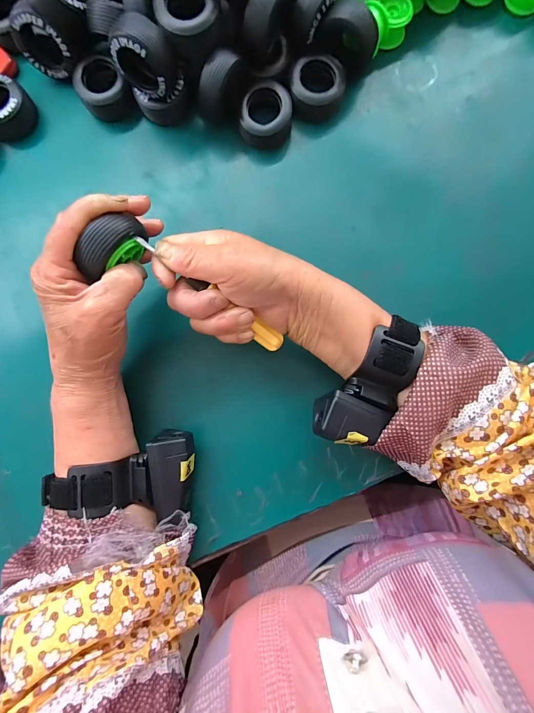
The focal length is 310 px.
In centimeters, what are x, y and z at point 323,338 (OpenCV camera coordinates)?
(4.1, -1.3, 22.8)

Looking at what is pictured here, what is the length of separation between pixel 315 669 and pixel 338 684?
0.013m

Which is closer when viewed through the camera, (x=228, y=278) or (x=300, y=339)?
(x=228, y=278)

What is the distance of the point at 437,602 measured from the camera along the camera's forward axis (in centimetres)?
16.6

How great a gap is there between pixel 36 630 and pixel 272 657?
0.138 metres

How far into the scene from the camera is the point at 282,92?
0.893 feet

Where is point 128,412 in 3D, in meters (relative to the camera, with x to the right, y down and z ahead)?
(-0.114, 0.046, 0.258)

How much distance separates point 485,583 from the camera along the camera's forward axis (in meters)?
0.170

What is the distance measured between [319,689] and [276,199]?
1.113 ft

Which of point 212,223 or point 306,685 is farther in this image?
point 212,223

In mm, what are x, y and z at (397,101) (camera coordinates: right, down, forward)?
(122, -238, 292)

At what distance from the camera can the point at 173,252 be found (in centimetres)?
20.5

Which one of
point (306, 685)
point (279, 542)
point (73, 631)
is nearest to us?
point (306, 685)

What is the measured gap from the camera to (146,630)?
8.55 inches

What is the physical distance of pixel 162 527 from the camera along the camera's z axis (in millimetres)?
239

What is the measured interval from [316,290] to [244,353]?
0.096 m

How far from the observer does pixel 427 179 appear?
292 millimetres

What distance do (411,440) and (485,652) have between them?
0.101 meters

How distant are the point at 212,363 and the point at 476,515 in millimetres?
233

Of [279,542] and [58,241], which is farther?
[279,542]

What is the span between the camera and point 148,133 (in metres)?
0.298

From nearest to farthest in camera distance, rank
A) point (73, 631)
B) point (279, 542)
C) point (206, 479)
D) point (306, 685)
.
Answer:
1. point (306, 685)
2. point (73, 631)
3. point (206, 479)
4. point (279, 542)

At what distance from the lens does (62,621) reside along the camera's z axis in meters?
0.183
